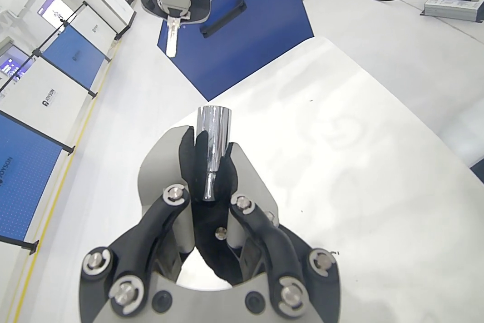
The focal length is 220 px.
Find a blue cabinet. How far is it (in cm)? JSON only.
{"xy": [251, 19], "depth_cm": 60.3}
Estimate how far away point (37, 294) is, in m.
1.82
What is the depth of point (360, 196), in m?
0.33
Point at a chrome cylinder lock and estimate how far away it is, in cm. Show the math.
Location: (214, 144)
Edges: (206, 201), (214, 105)
Span in the image = sqrt((214 - 206)**2 + (201 - 105)**2) = 96 px
Actual span ~ 5.1 cm
Depth = focal length * actual span / span in the image = 220 * 5.1 / 96 = 11.7 cm
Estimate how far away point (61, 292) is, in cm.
161.9
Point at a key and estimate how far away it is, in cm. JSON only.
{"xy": [171, 37], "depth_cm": 17.6}
